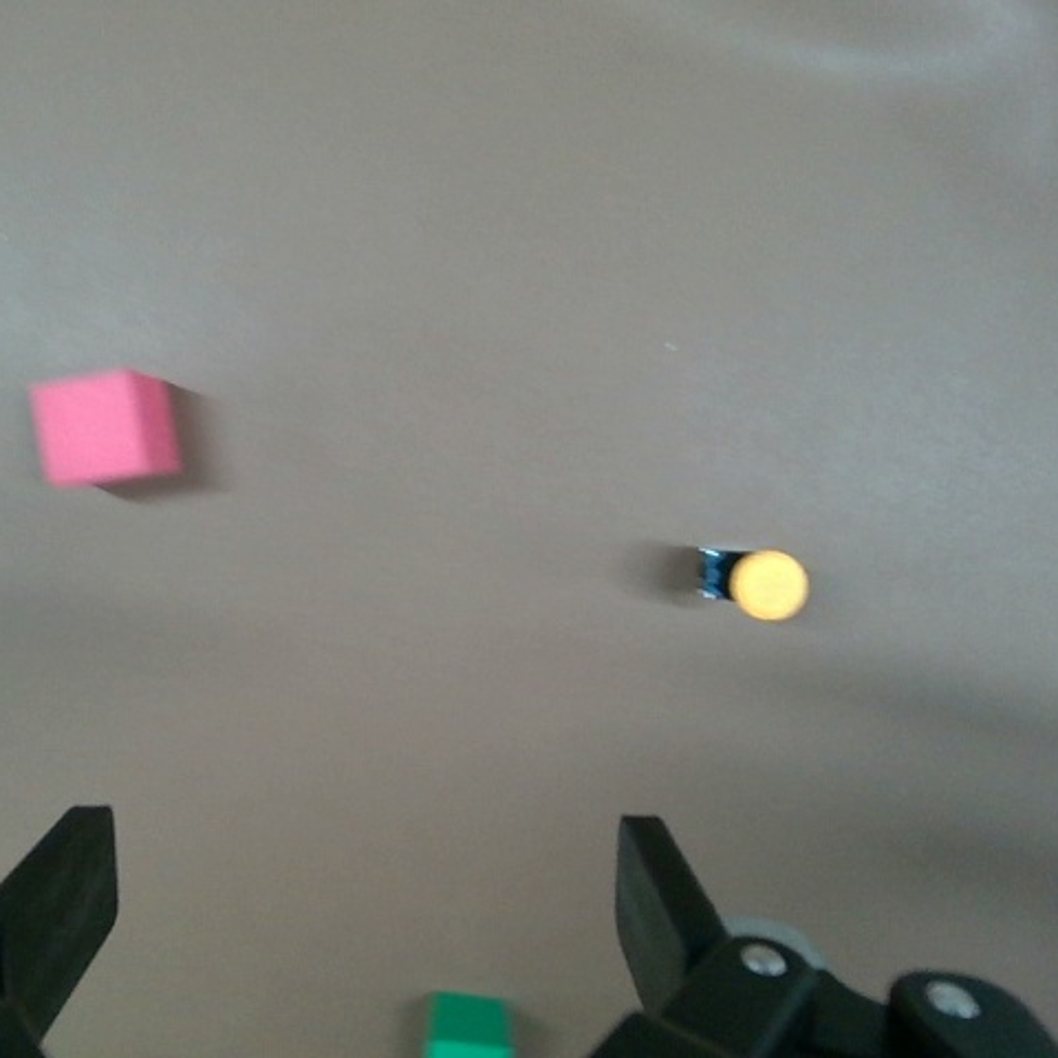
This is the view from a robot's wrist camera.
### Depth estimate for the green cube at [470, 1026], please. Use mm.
around 541 millimetres

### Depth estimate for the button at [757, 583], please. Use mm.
around 460 millimetres

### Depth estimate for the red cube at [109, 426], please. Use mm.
around 493 millimetres

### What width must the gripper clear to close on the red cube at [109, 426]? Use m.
around 0.079 metres

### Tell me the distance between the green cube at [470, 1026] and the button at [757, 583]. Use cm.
around 33.4 centimetres

